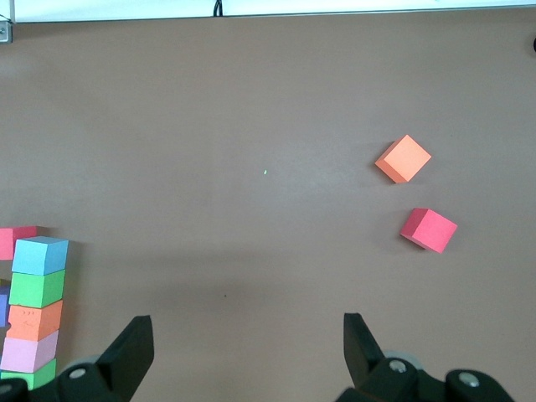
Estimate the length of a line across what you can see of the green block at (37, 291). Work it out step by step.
Actual size ≈ 5.7 cm
Endpoints: (36, 275), (38, 307)
Apparent size = √((38 - 36)² + (307 - 275)²) = 32 px
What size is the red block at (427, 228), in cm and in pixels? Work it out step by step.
Actual size ≈ 7.8 cm
Endpoints: (409, 218), (448, 240)
Apparent size = √((448 - 409)² + (240 - 218)²) = 45 px
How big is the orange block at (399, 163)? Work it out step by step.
Actual size ≈ 7.4 cm
Endpoints: (388, 175), (417, 144)
Apparent size = √((417 - 388)² + (175 - 144)²) = 42 px
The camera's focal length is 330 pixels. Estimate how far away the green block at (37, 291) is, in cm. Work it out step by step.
Depth = focal length × actual size / apparent size = 330 × 5.7 / 32 = 58.8 cm
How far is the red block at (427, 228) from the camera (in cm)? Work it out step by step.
Depth = focal length × actual size / apparent size = 330 × 7.8 / 45 = 57.2 cm
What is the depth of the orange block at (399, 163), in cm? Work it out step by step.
Depth = focal length × actual size / apparent size = 330 × 7.4 / 42 = 58.1 cm
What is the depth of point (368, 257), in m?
0.641
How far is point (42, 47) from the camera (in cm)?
65.1
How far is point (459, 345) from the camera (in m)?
0.638
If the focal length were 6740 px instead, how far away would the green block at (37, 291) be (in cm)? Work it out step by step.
Depth = focal length × actual size / apparent size = 6740 × 5.7 / 32 = 1200.6 cm
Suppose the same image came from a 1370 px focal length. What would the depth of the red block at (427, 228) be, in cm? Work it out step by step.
Depth = focal length × actual size / apparent size = 1370 × 7.8 / 45 = 237.5 cm
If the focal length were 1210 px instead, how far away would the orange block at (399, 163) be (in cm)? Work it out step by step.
Depth = focal length × actual size / apparent size = 1210 × 7.4 / 42 = 213.2 cm
